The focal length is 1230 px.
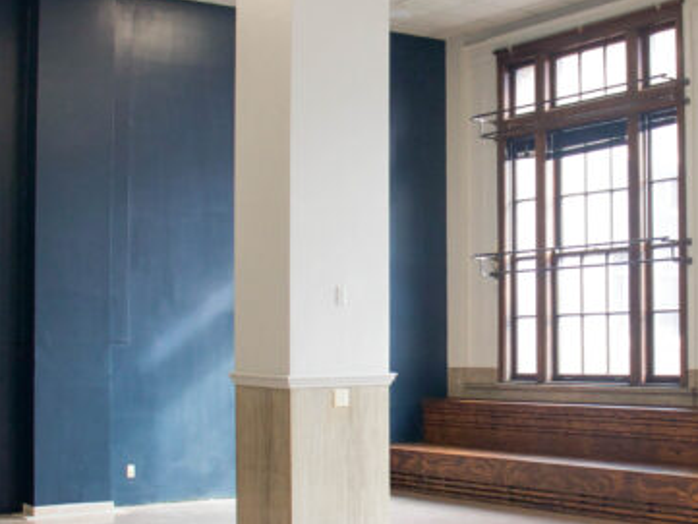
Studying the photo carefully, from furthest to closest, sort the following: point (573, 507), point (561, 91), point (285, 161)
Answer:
1. point (561, 91)
2. point (573, 507)
3. point (285, 161)

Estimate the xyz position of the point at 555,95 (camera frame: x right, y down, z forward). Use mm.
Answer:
(1795, -1448, 10615)

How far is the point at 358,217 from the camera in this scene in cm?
667

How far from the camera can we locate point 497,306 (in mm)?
11080

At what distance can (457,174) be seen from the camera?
11567mm

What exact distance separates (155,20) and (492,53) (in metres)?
3.00

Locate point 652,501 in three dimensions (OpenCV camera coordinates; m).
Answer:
(2.08, 1.65, 8.27)

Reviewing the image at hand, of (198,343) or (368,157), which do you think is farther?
(198,343)

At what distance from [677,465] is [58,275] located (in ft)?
15.9

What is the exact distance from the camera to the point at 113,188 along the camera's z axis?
10105 millimetres

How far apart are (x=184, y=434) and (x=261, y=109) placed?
4.19 meters

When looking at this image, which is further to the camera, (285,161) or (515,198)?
(515,198)

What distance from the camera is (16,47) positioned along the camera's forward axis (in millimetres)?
9863

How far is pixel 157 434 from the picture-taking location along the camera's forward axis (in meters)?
10.1

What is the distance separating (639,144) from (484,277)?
2.14 metres

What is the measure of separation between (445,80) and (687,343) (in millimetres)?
3792

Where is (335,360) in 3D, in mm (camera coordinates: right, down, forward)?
(-66, 520, 6557)

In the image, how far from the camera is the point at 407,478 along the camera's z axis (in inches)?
419

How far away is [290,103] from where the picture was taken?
21.3 ft

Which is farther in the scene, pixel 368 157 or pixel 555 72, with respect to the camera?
pixel 555 72

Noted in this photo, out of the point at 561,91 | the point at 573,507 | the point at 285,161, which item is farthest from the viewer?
the point at 561,91

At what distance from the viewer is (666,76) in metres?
9.57

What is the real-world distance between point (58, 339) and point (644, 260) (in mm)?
4549
